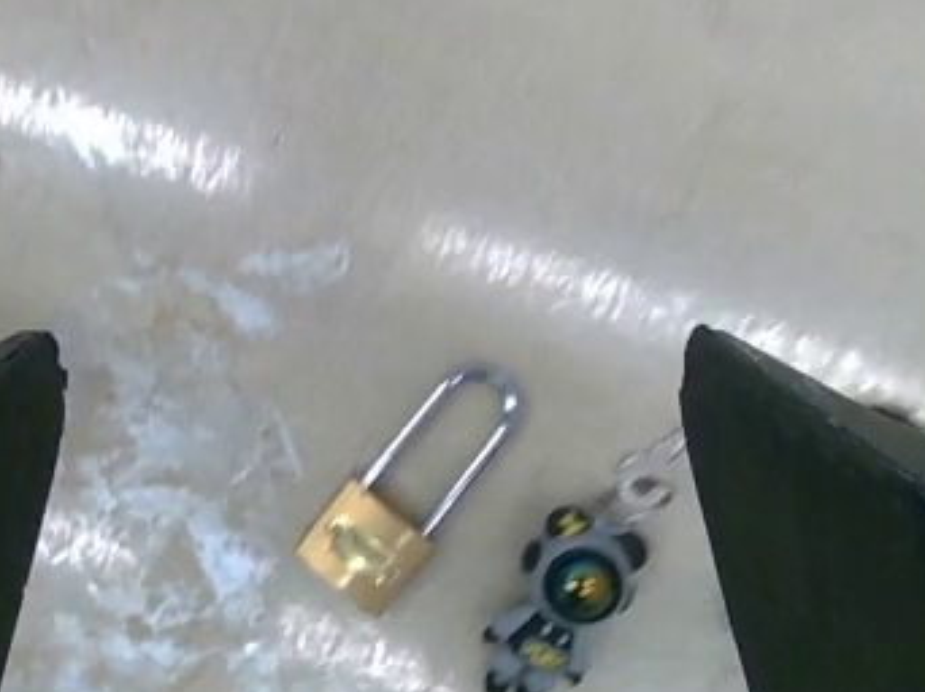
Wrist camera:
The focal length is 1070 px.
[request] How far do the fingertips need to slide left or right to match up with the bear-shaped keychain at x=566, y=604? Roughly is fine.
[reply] Close to 5 cm right.
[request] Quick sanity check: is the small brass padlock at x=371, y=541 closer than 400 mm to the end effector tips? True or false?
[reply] true
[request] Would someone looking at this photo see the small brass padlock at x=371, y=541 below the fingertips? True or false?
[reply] True.
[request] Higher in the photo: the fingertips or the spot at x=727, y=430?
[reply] The fingertips are higher in the photo.
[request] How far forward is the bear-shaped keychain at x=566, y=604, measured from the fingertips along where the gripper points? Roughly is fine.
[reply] The bear-shaped keychain at x=566, y=604 is 2 cm ahead.
